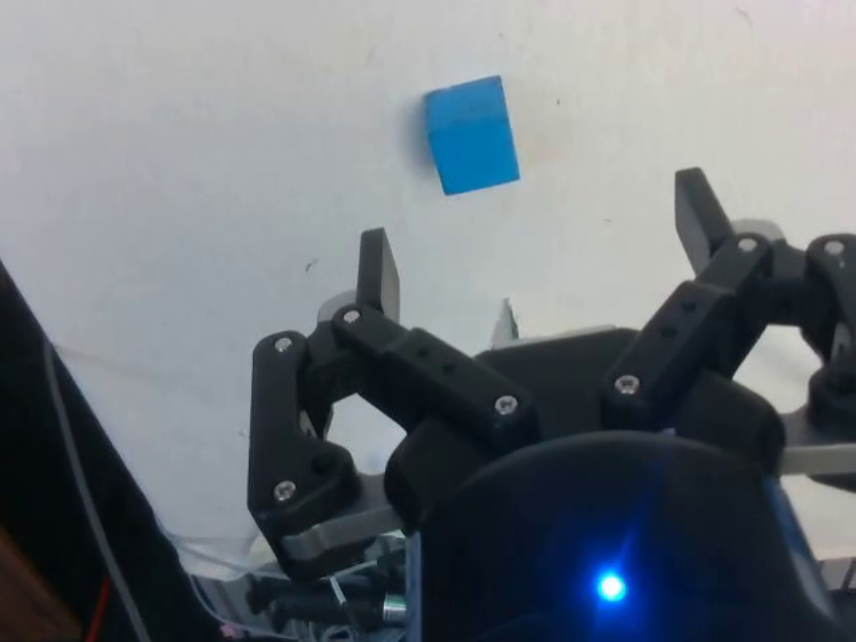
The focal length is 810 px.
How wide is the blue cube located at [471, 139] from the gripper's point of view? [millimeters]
50mm
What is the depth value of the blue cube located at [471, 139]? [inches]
19.5in
